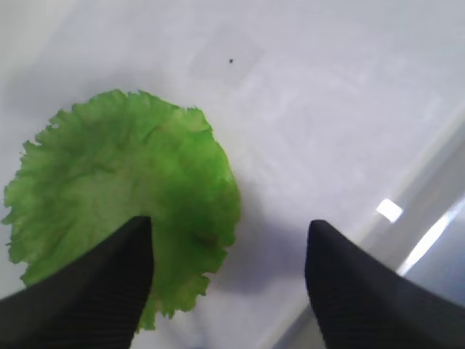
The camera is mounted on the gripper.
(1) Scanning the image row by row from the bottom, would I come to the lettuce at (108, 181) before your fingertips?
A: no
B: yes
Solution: A
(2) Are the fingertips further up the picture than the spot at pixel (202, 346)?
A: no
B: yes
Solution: B
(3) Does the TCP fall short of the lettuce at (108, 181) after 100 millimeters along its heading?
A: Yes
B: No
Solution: B
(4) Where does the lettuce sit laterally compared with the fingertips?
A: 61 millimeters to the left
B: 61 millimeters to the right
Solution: A
